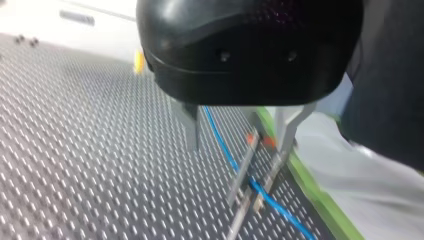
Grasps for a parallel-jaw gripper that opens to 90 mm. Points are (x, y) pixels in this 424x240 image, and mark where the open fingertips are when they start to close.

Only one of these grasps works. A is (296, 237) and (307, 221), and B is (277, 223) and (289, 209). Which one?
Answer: B

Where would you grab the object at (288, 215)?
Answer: [[262, 196], [306, 238]]

